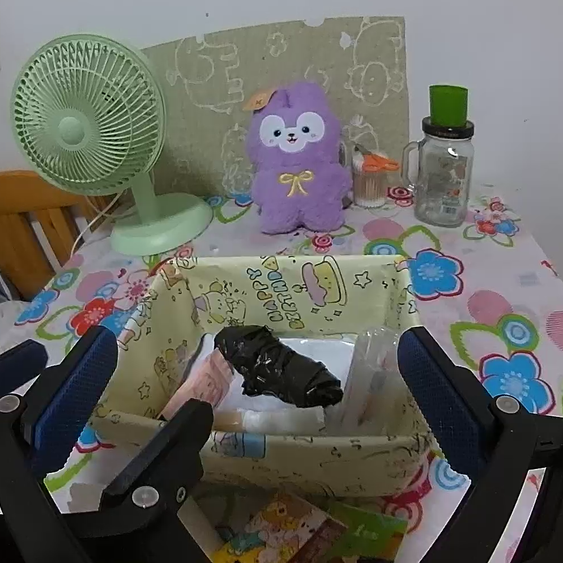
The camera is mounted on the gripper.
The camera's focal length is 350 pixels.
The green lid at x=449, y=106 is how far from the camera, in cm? around 36.1 cm
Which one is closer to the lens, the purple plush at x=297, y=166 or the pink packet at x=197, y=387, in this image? the pink packet
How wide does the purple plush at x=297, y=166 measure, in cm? around 12.2 cm
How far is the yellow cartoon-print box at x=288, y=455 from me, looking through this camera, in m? around 0.145 m
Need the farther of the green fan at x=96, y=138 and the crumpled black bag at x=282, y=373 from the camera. the green fan
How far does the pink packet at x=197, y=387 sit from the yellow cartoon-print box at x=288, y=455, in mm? around 115 mm
